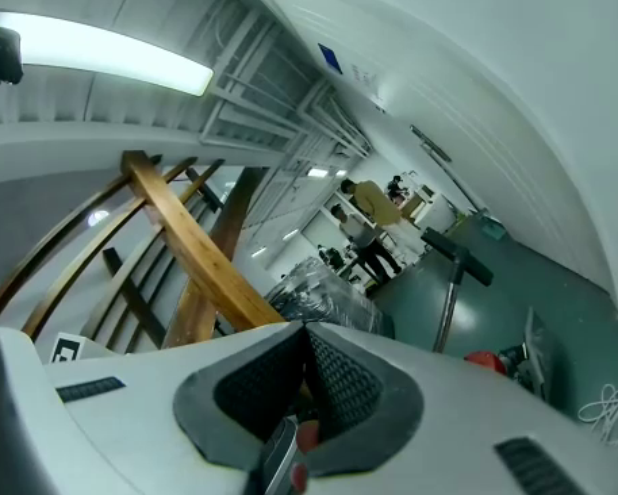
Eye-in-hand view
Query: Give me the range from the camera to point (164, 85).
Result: 0.78m
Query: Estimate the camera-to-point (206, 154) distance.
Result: 1.62m
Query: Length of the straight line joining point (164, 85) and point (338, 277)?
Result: 1.95m
